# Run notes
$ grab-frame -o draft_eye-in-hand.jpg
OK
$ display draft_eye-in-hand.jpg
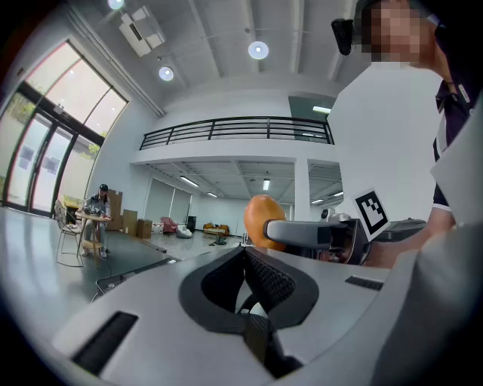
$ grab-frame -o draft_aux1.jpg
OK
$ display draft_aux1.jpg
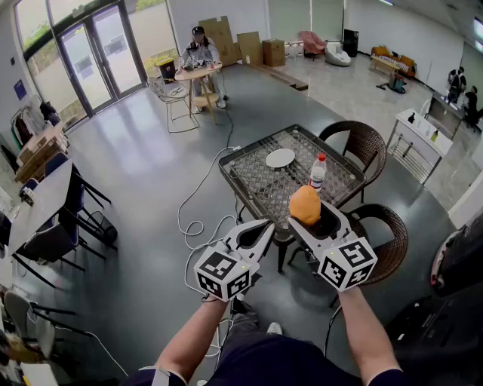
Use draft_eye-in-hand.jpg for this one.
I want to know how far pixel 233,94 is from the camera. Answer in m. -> The camera is 3.05 m from pixel 233,94.
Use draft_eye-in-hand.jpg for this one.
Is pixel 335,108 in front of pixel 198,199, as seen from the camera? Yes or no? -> Yes.
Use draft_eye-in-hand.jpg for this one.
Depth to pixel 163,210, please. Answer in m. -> Maybe 4.83 m.
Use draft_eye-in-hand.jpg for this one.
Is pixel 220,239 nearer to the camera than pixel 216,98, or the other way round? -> The nearer one is pixel 216,98.
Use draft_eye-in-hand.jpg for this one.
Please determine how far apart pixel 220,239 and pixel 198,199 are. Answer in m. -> roughly 3.51 m
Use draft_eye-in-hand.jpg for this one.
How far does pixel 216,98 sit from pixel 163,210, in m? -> About 5.23 m apart.
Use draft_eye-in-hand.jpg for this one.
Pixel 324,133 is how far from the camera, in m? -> About 2.29 m.
